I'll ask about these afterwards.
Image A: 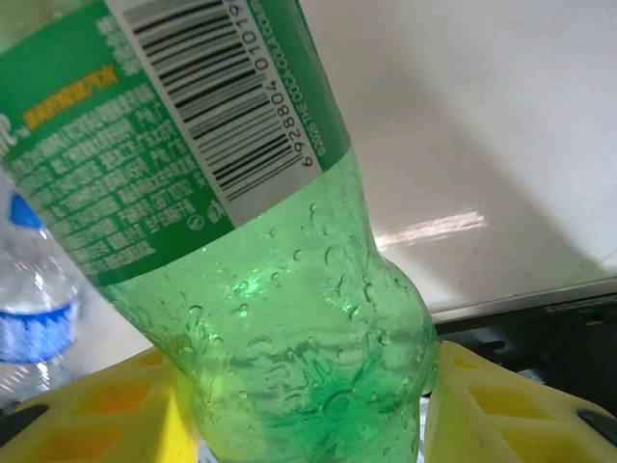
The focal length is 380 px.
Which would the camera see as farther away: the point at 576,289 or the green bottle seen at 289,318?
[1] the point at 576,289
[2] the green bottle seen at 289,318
1

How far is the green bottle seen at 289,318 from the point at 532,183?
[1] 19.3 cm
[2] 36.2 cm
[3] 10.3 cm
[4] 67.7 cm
1

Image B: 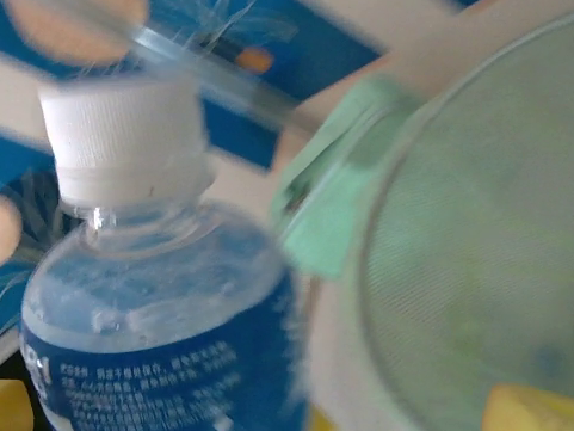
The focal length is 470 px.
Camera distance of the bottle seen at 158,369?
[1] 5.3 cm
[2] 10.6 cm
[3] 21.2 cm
2

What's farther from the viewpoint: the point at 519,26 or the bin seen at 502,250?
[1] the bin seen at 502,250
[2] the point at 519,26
2

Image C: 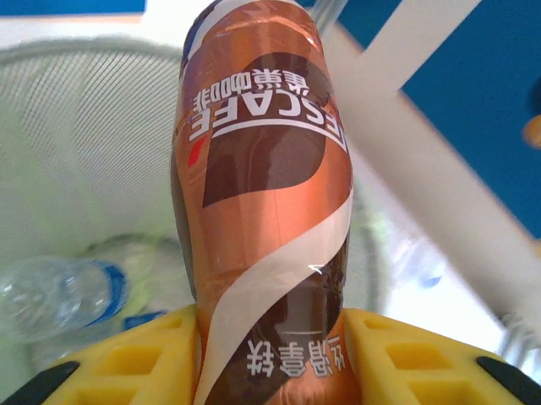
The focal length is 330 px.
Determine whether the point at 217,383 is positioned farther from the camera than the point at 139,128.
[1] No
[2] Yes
1

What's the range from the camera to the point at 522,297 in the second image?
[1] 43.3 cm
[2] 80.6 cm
1

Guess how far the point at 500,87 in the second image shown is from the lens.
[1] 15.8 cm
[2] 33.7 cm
2

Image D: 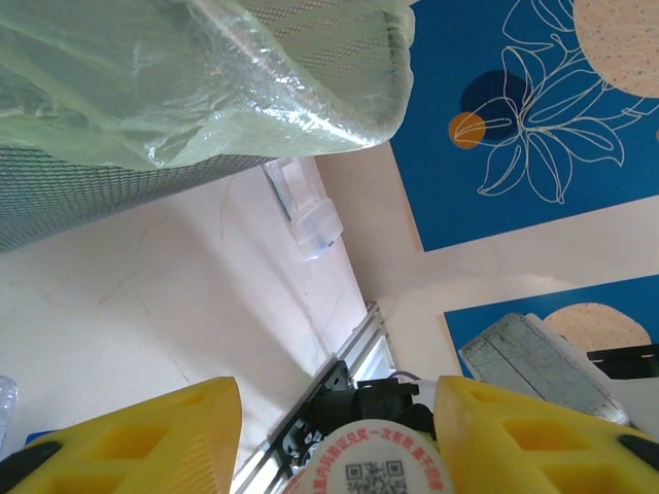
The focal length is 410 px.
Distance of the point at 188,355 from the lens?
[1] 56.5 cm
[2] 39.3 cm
2

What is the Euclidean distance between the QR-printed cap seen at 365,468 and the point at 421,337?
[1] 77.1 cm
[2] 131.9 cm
1

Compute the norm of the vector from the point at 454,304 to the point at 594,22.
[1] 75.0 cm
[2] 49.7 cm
2

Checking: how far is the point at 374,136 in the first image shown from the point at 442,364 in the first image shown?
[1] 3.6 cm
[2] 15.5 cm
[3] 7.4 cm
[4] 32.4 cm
2

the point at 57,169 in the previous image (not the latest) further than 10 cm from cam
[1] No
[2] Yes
2

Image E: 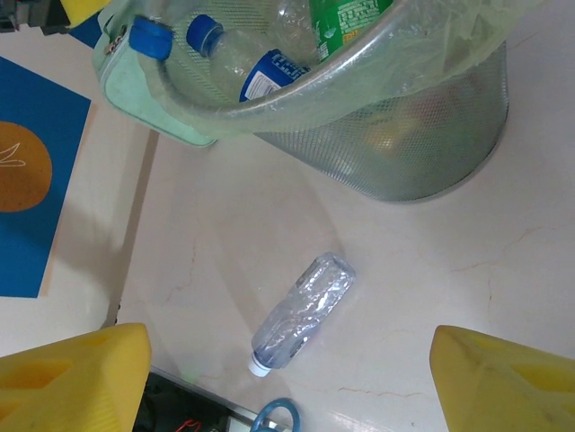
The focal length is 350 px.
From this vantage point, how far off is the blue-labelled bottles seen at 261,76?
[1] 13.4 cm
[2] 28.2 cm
2

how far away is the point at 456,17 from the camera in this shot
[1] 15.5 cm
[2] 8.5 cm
1

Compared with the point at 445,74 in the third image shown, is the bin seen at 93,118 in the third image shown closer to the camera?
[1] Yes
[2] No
1

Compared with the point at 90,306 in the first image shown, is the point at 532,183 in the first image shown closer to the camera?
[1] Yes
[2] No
1

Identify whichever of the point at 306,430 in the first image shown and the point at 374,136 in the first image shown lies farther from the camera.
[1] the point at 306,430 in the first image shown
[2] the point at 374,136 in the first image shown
2

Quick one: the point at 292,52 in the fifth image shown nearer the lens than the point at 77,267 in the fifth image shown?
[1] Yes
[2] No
1

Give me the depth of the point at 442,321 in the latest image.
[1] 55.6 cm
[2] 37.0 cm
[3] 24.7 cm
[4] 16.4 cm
2

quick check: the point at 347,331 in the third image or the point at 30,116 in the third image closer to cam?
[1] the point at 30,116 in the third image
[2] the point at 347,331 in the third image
2

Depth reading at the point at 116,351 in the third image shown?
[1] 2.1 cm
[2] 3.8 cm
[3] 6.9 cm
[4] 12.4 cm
3

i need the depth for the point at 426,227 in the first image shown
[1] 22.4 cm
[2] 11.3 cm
1

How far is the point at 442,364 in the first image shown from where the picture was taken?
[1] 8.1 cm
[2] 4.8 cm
1

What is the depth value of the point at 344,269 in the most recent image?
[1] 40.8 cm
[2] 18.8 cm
1

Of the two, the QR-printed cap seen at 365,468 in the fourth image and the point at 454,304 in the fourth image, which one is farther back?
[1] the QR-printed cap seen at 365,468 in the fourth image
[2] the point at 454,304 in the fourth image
2

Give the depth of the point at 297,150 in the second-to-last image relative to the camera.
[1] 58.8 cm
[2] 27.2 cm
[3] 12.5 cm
3

